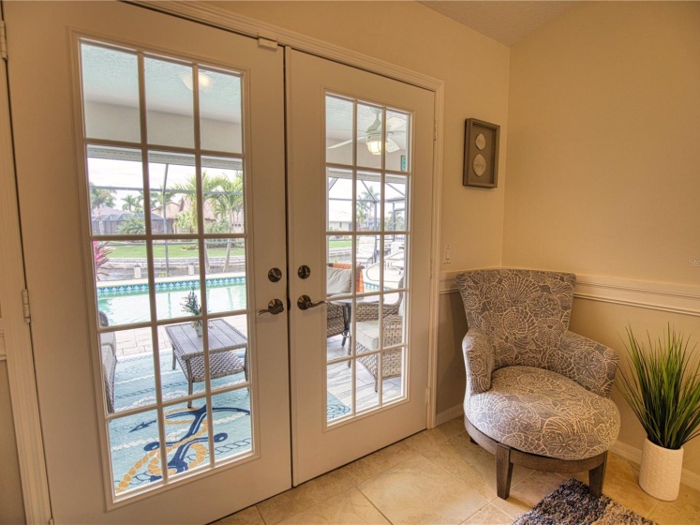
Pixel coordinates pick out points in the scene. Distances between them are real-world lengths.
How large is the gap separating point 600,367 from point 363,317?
121cm

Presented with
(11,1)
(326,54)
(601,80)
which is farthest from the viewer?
(601,80)

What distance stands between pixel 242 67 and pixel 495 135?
1735mm

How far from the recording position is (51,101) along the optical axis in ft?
3.64

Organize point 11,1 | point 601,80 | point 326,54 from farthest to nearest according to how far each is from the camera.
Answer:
point 601,80 → point 326,54 → point 11,1

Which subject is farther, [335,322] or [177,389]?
[335,322]

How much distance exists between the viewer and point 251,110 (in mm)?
1430

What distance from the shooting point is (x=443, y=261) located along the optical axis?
2.18 metres

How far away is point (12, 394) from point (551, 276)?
8.49ft

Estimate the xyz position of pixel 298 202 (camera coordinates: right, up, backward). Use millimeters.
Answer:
(-242, 282, -1579)

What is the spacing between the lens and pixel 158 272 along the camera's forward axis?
4.31ft

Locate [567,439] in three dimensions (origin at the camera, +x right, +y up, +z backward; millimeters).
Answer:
(906, -737, -1429)

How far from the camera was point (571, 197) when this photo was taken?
7.07ft

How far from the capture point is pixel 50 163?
1121 millimetres

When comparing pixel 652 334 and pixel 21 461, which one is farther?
pixel 652 334

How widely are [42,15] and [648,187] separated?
2728 millimetres

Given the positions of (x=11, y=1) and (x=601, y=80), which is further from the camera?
(x=601, y=80)

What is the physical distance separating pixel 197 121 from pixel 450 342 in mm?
1920

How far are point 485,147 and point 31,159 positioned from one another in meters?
2.35

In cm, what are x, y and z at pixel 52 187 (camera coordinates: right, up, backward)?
(-101, 25, -113)

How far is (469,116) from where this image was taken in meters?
2.22

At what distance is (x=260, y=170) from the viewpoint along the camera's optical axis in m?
1.47

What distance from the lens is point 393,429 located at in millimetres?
2035
